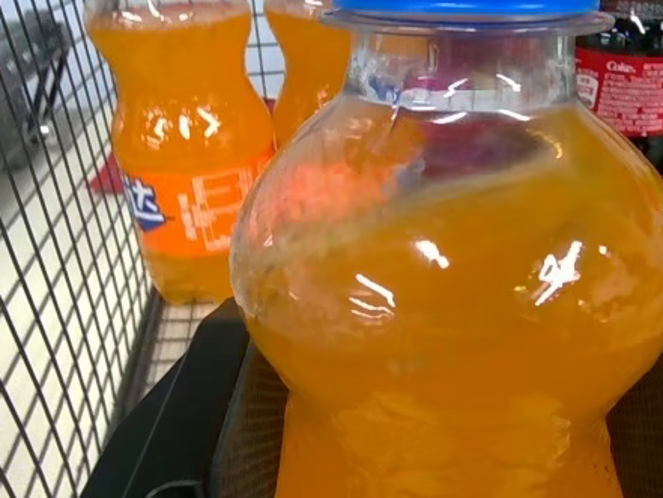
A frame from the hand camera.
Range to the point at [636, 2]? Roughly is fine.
Maybe 22 cm.

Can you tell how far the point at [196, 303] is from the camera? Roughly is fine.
Maybe 28 cm.

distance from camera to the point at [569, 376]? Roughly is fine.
It's about 6 cm away.

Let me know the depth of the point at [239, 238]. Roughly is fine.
Roughly 7 cm from the viewpoint.

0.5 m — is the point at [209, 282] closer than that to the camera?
yes

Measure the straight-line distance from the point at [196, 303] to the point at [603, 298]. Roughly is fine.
Looks like 23 cm.

